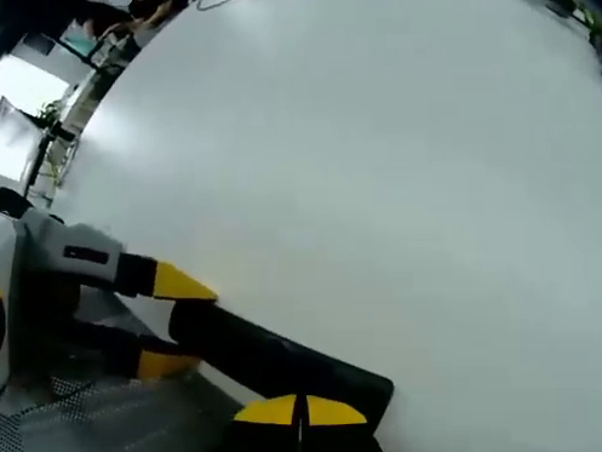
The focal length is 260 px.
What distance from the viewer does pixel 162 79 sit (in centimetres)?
33.5

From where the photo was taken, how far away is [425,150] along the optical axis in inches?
5.60

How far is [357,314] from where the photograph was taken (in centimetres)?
12.6

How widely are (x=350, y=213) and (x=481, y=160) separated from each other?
0.305 ft

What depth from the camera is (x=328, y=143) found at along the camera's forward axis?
0.550 ft

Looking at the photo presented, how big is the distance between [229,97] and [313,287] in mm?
205

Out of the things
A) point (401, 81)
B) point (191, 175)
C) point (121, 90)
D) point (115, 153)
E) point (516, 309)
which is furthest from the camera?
point (121, 90)

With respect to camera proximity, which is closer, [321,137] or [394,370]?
[394,370]

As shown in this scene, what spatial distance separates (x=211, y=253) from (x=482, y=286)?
17.3 centimetres

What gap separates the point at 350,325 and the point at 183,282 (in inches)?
3.76

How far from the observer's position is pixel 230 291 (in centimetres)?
15.8

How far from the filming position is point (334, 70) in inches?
7.55

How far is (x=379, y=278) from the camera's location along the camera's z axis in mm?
129

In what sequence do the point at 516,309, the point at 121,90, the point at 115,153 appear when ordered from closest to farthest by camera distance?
the point at 516,309 → the point at 115,153 → the point at 121,90

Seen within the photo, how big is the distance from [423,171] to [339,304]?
0.093 m

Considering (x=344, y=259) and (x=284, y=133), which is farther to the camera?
(x=284, y=133)

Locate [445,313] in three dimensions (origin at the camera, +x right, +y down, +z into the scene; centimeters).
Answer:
(7.5, 4.2, 11.1)

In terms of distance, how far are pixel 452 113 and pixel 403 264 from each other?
0.115 metres

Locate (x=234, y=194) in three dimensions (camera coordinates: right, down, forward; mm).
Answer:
(-48, -24, 182)

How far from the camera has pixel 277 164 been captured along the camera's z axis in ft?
0.579

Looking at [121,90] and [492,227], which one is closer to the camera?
[492,227]

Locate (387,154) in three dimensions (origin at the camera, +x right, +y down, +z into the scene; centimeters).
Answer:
(5.3, -4.6, 15.0)

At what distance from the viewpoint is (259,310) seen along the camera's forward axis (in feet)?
0.481
